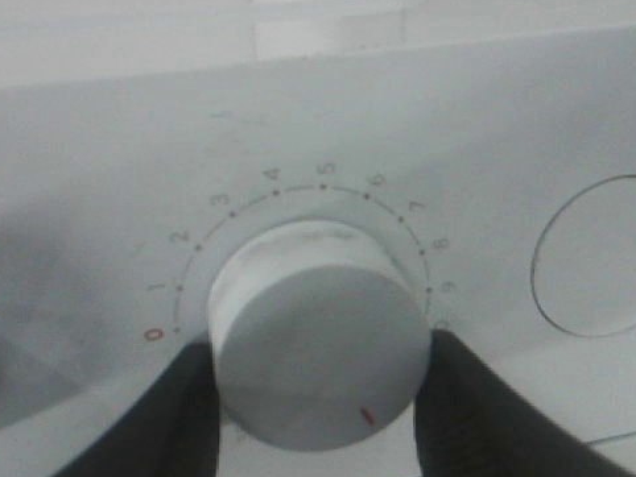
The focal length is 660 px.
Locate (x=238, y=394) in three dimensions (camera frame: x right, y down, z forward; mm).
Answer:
(-13, 25, 108)

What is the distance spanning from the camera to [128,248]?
111mm

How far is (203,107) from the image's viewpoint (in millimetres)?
104

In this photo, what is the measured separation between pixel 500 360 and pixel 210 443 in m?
0.06

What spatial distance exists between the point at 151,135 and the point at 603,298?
0.308 feet

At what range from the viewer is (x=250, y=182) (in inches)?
4.35

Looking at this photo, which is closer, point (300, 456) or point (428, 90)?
point (428, 90)

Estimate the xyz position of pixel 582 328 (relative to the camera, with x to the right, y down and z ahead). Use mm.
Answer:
(54, 18, 138)

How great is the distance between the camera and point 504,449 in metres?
0.08

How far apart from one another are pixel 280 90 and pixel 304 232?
0.079 ft

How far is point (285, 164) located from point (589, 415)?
3.53 inches

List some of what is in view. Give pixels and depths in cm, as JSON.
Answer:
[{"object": "round button", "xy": [612, 257], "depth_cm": 13.2}, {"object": "white numbered dial", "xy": [316, 323], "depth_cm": 10.6}]

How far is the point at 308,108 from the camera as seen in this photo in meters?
0.11

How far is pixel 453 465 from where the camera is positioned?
0.314 ft

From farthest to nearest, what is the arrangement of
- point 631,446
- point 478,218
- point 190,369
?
point 631,446 > point 478,218 > point 190,369

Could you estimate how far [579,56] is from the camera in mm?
116

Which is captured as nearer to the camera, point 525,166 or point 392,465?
point 525,166

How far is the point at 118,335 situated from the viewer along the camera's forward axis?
0.12 m
